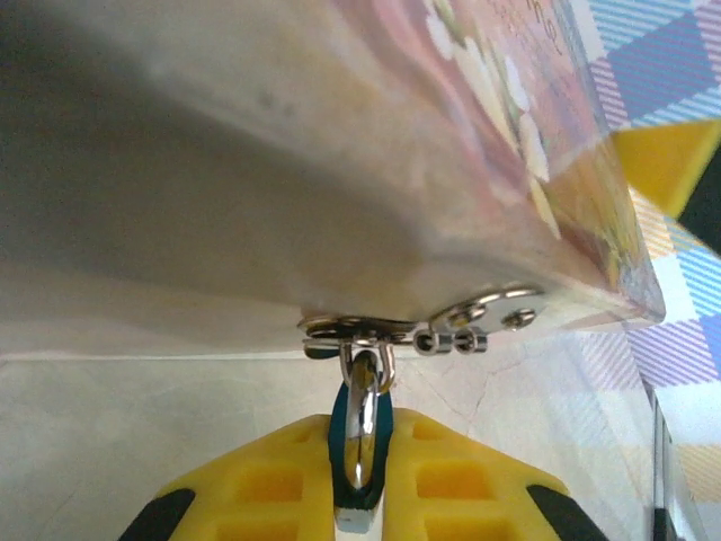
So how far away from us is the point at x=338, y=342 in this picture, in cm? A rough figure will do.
8 centimetres.
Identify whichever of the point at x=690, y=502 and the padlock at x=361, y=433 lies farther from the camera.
The point at x=690, y=502.
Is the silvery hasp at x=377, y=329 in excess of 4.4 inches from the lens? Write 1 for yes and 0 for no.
0
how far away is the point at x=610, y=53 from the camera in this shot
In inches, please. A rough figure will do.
21 inches.
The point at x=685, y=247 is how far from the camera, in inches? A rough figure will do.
21 inches.
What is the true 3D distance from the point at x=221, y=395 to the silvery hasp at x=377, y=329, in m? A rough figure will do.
0.05 metres.
